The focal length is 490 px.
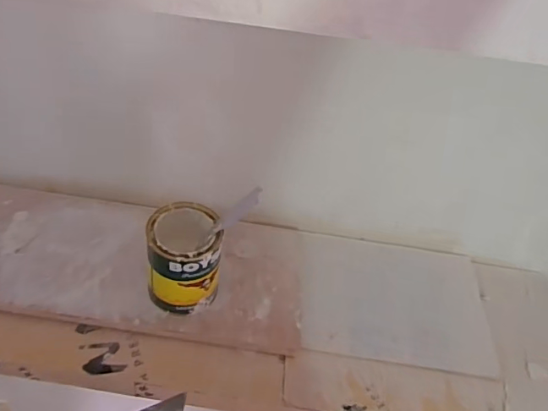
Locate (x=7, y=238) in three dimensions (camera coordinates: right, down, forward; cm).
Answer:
(-44.2, 5.4, 77.7)

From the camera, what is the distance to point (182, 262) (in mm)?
635

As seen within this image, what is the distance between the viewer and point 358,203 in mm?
886

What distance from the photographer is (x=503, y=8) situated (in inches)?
16.15

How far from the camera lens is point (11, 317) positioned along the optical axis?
693mm

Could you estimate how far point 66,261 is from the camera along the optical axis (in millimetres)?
757

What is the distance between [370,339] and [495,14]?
0.508m

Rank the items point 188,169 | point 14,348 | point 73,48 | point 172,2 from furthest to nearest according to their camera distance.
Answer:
point 188,169 → point 73,48 → point 14,348 → point 172,2

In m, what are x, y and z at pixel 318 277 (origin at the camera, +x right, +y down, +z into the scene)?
(0.071, 0.119, 0.827)

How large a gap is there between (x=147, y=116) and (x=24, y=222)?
280mm

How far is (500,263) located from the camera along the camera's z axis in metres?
0.916

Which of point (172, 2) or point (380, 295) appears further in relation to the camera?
point (380, 295)

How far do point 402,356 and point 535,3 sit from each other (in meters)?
0.521

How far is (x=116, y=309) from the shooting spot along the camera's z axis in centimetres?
72.4

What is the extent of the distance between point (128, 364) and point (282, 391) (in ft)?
0.723

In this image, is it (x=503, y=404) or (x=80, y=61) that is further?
(x=80, y=61)

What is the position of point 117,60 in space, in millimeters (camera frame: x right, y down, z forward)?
(-269, -248, 813)

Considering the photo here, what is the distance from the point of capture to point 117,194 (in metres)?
0.951

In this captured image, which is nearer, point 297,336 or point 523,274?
point 297,336

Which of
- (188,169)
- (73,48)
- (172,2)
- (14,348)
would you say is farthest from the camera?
(188,169)

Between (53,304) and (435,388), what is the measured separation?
562 millimetres

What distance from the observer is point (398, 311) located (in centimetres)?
82.1

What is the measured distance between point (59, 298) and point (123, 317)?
0.098 meters
